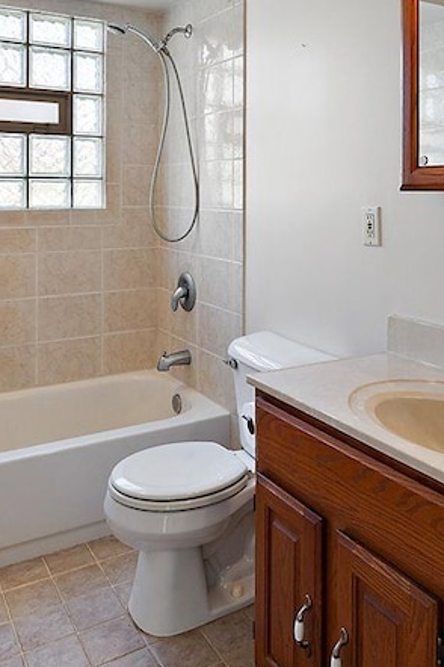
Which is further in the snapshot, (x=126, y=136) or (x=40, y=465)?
(x=126, y=136)

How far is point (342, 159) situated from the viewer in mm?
1992

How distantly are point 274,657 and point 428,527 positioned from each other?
725mm

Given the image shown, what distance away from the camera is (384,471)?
4.23 ft

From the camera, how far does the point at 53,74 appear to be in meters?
2.97

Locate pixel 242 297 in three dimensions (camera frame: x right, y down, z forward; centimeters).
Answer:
(8, -16, 266)

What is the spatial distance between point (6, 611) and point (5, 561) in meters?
0.27

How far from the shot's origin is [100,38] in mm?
3036

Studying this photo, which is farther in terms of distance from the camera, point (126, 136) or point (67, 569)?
point (126, 136)

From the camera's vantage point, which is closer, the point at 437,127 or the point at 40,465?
the point at 437,127

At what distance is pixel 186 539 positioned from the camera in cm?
210

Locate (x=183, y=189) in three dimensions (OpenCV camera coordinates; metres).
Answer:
(-0.18, -0.68, 3.06)

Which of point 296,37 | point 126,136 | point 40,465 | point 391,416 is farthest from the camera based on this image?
point 126,136

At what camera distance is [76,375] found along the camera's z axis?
10.9 feet

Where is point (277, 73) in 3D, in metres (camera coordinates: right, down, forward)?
(0.20, -0.94, 2.25)

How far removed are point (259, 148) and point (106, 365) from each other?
1.44m

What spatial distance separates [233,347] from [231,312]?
1.26 ft

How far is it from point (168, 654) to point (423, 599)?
3.72ft

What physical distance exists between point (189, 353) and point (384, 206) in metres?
1.44

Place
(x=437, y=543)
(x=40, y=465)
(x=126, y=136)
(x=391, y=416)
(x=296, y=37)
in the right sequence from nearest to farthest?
(x=437, y=543) → (x=391, y=416) → (x=296, y=37) → (x=40, y=465) → (x=126, y=136)

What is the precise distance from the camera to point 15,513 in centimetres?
259

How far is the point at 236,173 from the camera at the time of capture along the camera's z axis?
2.60 m

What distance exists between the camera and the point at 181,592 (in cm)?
224
